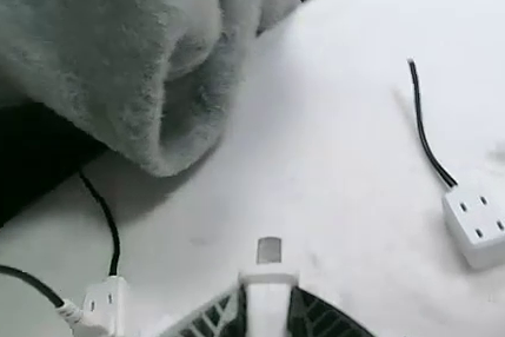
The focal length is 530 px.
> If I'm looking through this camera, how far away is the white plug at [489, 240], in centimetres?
27 cm
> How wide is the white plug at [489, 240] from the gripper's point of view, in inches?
1 in
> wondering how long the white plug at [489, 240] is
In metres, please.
0.05 m
